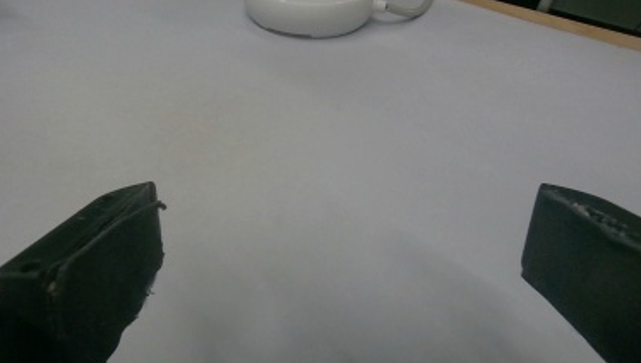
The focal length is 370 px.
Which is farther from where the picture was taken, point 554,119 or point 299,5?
point 299,5

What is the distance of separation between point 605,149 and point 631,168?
0.017m

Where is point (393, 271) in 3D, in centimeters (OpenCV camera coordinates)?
(3.1, 3.8, 16.1)

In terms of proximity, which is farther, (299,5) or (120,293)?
(299,5)

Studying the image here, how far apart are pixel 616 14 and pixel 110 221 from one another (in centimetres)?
186.0

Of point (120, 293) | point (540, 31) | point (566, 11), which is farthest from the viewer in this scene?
point (566, 11)

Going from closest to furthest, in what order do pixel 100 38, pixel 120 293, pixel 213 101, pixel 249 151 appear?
pixel 120 293 < pixel 249 151 < pixel 213 101 < pixel 100 38

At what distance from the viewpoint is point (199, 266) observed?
155mm

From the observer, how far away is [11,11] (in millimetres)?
311

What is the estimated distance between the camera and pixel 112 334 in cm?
6.6

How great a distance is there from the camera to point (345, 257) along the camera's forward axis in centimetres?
16.4

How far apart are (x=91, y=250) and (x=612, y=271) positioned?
0.092m

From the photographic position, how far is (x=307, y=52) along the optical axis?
0.965 ft

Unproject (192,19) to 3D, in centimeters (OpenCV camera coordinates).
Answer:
(-11.3, -14.4, 32.3)

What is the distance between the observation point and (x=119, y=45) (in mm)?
281

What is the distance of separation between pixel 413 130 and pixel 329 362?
0.483 ft

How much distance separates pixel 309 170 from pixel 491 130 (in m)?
0.121

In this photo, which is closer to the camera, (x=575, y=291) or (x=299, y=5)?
(x=575, y=291)

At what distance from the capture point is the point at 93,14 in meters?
0.317

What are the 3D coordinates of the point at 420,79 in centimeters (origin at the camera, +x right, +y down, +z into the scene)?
(7.3, -7.5, 27.6)

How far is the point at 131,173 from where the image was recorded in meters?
0.188

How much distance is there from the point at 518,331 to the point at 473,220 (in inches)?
2.15

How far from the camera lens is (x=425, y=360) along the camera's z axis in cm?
13.7
